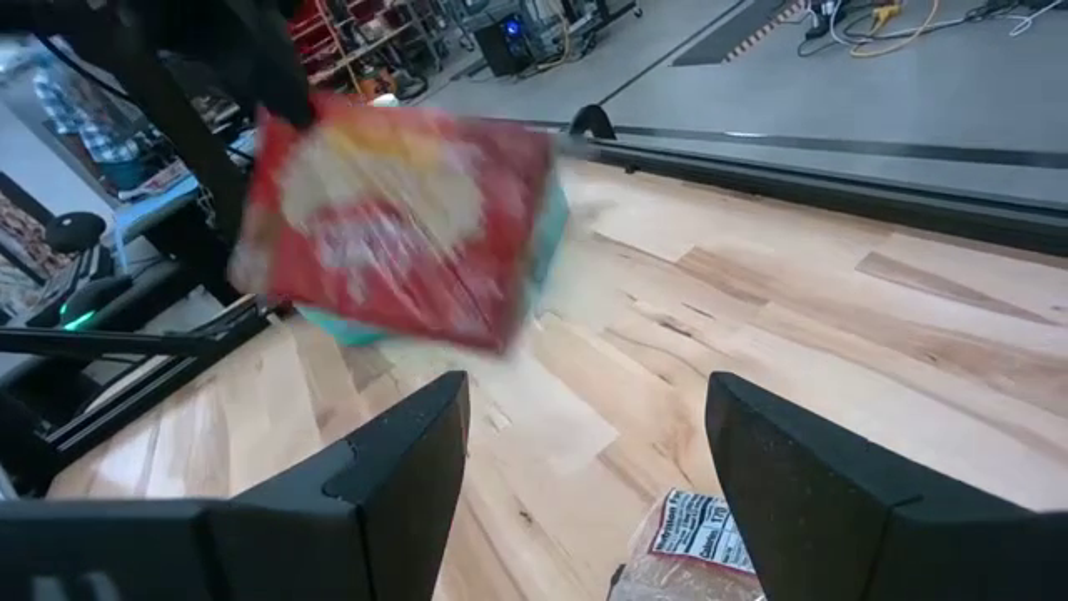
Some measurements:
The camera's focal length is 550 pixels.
Query: I'm curious how wide the red popcorn bag seen at 397,192 is. Report lengths in cm. No need to be exact.
Result: Roughly 10 cm.
Query: What's the depth to the red popcorn bag seen at 397,192? Report lengths in cm. No need to be exact.
Result: Roughly 24 cm.
